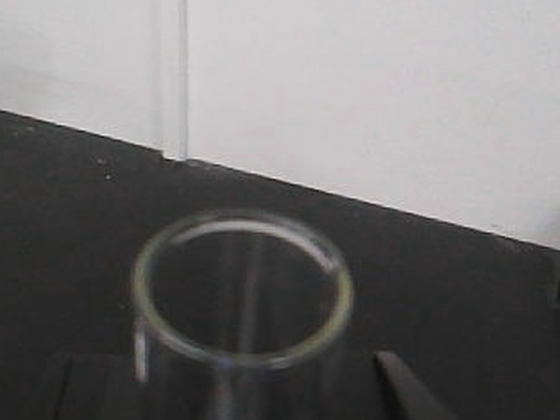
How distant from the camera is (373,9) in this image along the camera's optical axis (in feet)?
2.729

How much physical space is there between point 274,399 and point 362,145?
828mm

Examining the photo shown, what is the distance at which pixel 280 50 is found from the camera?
89.3 centimetres

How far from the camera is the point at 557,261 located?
0.844 m

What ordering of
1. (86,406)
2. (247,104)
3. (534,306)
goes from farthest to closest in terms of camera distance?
1. (247,104)
2. (534,306)
3. (86,406)

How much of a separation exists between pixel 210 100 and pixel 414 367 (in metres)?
0.392

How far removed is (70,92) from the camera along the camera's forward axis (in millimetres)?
1033

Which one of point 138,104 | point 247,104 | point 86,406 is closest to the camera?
point 86,406

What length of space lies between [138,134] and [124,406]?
93.7 centimetres

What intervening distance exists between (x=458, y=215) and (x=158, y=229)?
0.298 m

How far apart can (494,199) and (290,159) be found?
21.4 centimetres

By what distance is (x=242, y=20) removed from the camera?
894 millimetres

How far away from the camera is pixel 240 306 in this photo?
0.100 m

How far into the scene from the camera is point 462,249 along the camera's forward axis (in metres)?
0.855

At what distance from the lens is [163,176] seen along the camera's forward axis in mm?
957

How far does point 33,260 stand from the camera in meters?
0.805

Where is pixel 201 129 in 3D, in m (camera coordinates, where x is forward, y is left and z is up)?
(0.979, 0.088, 0.090)

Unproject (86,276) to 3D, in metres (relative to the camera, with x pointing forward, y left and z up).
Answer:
(0.787, 0.174, -0.060)

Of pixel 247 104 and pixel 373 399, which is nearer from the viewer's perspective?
pixel 373 399

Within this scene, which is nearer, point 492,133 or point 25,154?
point 492,133

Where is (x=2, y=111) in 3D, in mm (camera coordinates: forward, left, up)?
(1088, 349, 124)

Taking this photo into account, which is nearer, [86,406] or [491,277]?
[86,406]

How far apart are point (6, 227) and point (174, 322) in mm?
804
